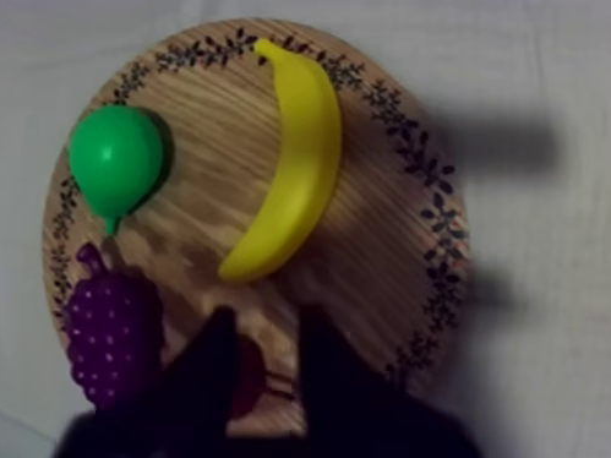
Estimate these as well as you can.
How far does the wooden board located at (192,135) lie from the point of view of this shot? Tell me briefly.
Depth: 0.308 m.

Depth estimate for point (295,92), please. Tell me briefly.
Roughly 0.251 m.

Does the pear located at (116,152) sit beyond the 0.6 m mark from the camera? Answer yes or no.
no

